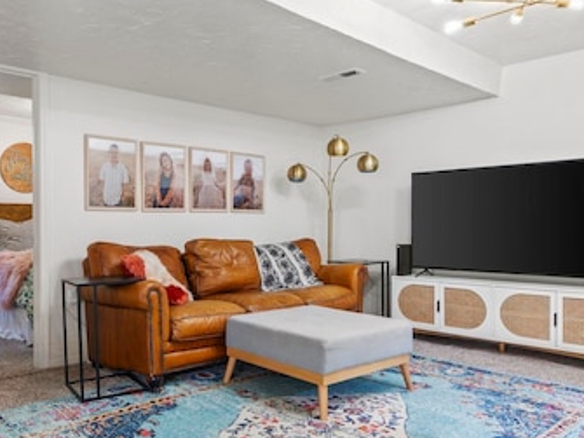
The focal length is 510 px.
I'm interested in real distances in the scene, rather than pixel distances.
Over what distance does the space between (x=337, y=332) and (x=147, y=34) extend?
203 centimetres

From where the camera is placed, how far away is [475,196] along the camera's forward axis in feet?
15.6

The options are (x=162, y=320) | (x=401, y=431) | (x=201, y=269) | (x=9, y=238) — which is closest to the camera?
(x=401, y=431)

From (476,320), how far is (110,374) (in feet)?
9.61

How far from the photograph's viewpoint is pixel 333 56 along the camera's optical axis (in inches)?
137

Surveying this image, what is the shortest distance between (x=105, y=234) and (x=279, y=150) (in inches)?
89.3

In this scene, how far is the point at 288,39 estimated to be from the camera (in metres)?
3.07

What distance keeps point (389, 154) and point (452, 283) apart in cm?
155

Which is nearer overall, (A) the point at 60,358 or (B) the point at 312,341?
(B) the point at 312,341

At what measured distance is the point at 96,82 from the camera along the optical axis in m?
3.84

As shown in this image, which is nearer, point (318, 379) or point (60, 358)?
point (318, 379)

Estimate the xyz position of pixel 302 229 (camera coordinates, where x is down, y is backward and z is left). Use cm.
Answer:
(12, -577, -8)

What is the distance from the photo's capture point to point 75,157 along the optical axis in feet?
12.2

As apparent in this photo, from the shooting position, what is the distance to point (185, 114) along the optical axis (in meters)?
4.57

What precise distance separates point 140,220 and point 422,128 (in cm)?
291

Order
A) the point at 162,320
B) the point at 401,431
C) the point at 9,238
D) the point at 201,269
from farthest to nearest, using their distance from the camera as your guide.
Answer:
the point at 9,238
the point at 201,269
the point at 162,320
the point at 401,431

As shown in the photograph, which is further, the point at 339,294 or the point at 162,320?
the point at 339,294

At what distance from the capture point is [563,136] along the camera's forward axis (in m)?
4.52

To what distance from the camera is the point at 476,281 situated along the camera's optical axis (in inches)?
178

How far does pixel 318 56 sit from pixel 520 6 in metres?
1.14

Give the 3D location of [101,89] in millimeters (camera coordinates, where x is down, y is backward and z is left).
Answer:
(-1045, -3904, 1541)

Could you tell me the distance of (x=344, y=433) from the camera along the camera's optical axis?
2.57 meters

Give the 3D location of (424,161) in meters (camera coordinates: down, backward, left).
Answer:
(-0.56, -5.28, -1.24)
